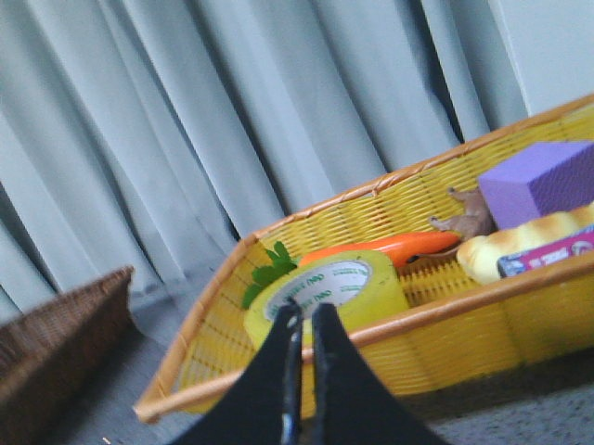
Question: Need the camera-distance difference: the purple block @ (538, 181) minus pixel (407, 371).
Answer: 6.7 centimeters

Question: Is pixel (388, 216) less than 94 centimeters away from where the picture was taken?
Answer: yes

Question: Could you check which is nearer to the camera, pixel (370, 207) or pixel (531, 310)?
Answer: pixel (531, 310)

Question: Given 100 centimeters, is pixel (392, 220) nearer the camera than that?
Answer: yes

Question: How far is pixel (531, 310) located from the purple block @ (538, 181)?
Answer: 13.7 centimeters

